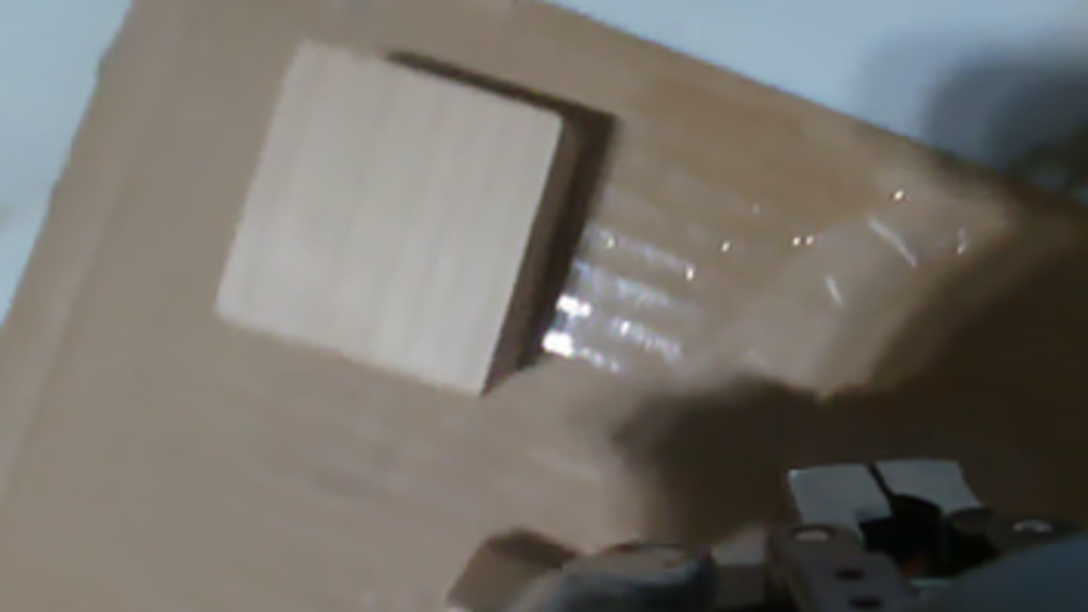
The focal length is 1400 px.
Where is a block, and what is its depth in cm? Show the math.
Position in the image: (381, 258)
Edges: (254, 173), (540, 262)
Size in the image = √((540 - 254)² + (262 - 173)²) = 300 px
Actual size ≈ 5.1 cm
Depth = focal length × actual size / size in the image = 1400 × 5.1 / 300 = 23.8 cm
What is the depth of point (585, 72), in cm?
29.0
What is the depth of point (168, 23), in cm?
29.5
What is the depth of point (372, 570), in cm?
28.5
